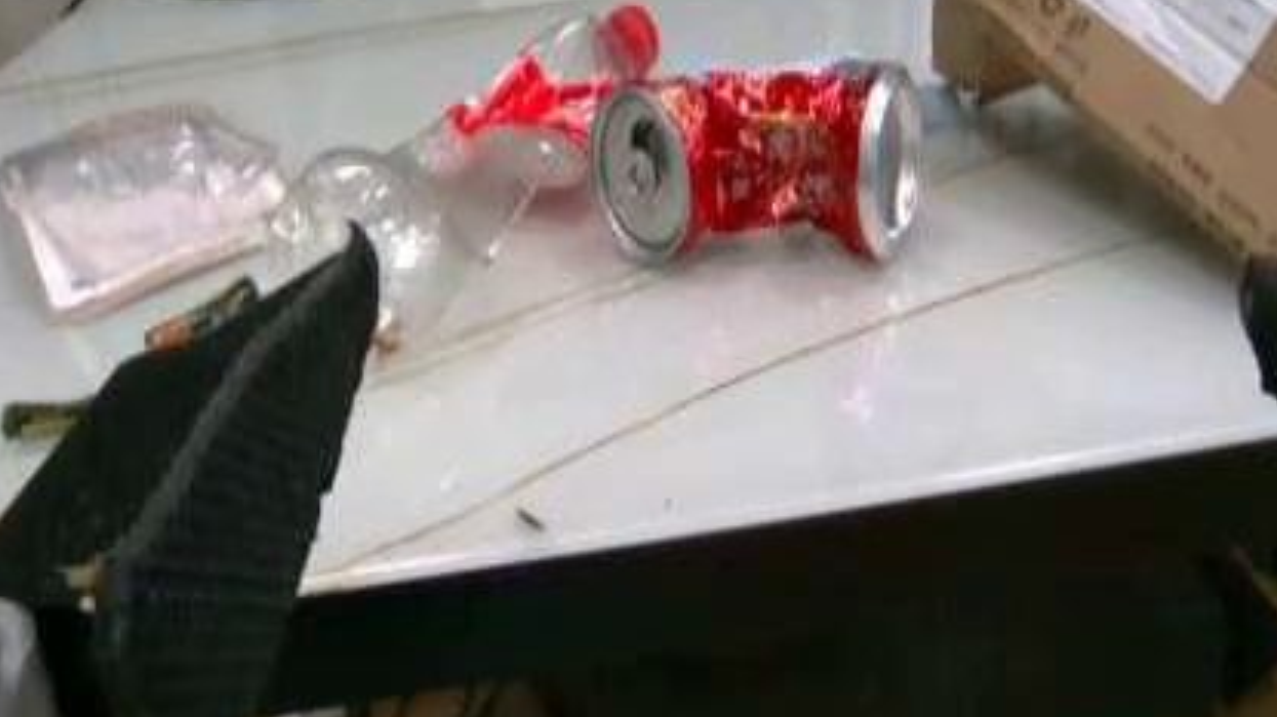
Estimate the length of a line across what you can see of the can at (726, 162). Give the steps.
Actual size ≈ 12.9 cm
Edge pixels: (595, 165), (918, 160)
Size in the image = √((918 - 595)² + (165 - 160)²) = 323 px
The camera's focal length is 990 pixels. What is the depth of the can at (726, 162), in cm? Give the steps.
Depth = focal length × actual size / size in the image = 990 × 12.9 / 323 = 39.5 cm
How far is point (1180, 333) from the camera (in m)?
0.344
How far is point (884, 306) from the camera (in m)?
0.368
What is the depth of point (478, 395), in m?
0.339
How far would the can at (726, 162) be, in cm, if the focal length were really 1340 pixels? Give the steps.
Depth = focal length × actual size / size in the image = 1340 × 12.9 / 323 = 53.5 cm
